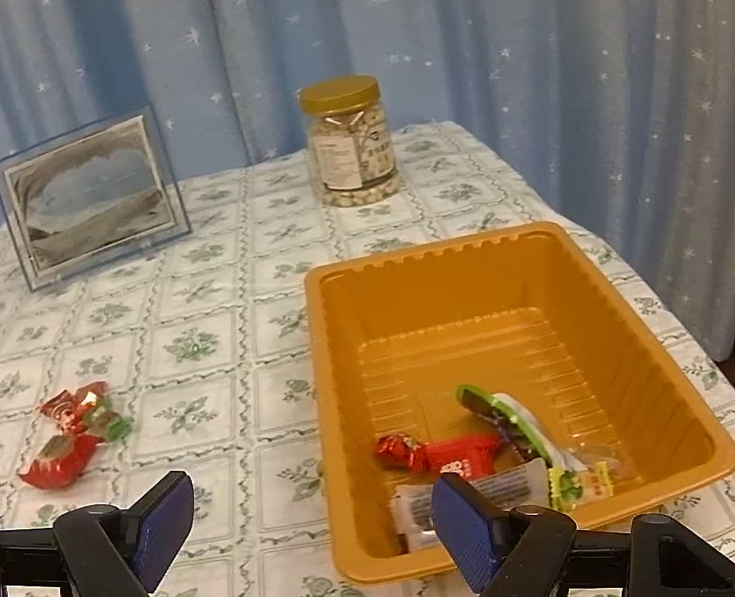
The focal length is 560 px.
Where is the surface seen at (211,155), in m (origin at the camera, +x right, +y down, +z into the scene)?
(-0.238, -0.226, 0.849)

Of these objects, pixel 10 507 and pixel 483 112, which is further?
pixel 483 112

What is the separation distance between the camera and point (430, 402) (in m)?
0.399

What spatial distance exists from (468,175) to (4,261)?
2.167ft

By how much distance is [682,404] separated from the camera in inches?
11.09

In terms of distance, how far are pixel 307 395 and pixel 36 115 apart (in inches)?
28.31

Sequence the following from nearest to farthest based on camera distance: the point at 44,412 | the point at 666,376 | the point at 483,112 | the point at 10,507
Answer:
the point at 666,376
the point at 10,507
the point at 44,412
the point at 483,112

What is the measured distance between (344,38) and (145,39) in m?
0.304

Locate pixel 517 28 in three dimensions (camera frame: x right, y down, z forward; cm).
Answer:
(26.9, -47.3, 89.6)

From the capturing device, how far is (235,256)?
0.614 metres

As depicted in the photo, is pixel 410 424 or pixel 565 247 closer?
pixel 410 424

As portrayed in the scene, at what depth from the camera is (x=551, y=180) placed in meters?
1.072

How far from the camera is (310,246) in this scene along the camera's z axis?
23.71 inches

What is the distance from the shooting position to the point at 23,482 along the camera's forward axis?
1.246ft

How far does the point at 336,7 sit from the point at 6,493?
797mm

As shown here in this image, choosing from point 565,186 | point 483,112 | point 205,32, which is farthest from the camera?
point 565,186

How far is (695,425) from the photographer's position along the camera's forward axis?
0.269m

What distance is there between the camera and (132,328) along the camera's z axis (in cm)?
52.7

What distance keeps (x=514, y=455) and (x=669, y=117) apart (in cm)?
101.8

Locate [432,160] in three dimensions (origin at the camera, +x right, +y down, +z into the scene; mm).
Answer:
(87, -182, 737)

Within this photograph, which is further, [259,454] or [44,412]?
[44,412]

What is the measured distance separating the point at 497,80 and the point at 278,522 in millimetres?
861

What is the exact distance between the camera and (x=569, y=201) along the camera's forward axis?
108.1 centimetres
